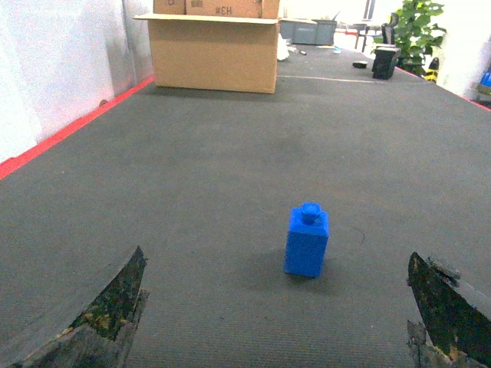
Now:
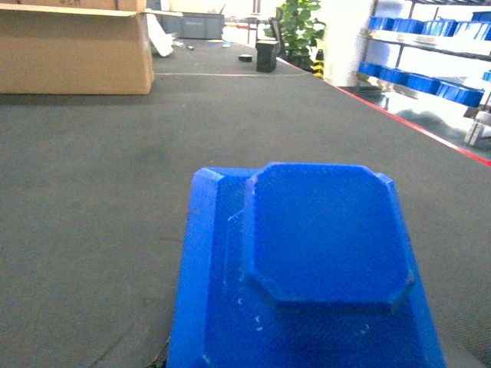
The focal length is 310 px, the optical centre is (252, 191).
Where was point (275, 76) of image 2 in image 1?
[392, 83]
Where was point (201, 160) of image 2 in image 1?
[332, 155]
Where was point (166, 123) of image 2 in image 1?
[295, 120]
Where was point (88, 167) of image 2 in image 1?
[237, 149]
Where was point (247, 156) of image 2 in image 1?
[375, 155]
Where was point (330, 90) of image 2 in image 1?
[455, 100]
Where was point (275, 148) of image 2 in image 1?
[402, 151]
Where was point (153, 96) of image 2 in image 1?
[277, 95]
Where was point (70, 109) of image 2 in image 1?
[212, 101]
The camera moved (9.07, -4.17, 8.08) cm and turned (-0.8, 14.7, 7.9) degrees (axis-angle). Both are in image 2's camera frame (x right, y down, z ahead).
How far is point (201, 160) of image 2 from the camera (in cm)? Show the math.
In image 1: (332, 155)
Lens distortion: small
With the camera's turn undone = (332, 155) rotated by (0.8, -14.7, -7.9) degrees = (245, 147)
Parallax in x = 245 - 201 = 44 px
Pixels from centre = 245 - 252 = -7 px
Depth = (focal length × move right - pixels from centre × move ahead) / parallax = (310 × 9.07 - (-7) × 8.08) / 44 = (2811.7 - (-56.56)) / 44 = 2868.26 / 44 = 65.2 cm
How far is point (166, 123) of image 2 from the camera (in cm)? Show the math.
In image 1: (295, 120)
Lens distortion: small
With the camera's turn undone = (295, 120) rotated by (0.8, -14.7, -7.9) degrees = (205, 116)
Parallax in x = 205 - 166 = 39 px
Pixels from centre = 205 - 252 = -47 px
Depth = (focal length × move right - pixels from centre × move ahead) / parallax = (310 × 9.07 - (-47) × 8.08) / 39 = (2811.7 - (-379.76)) / 39 = 3191.46 / 39 = 81.8 cm
